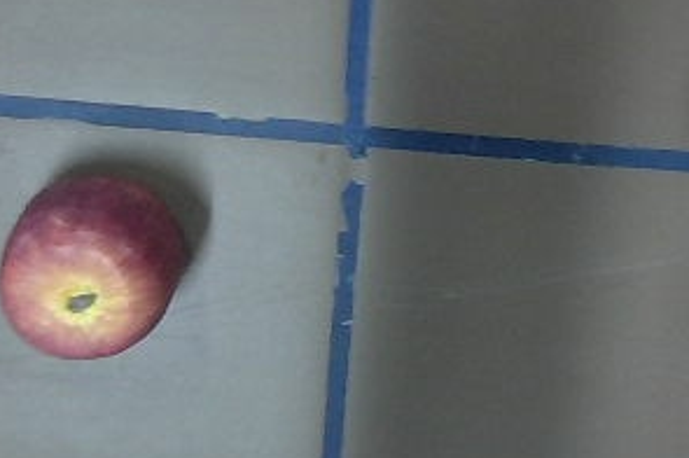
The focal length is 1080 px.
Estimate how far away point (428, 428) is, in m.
0.532
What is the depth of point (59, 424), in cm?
52.4
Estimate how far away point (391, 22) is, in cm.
48.9
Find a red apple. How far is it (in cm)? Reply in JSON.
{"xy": [96, 251], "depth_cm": 44.1}
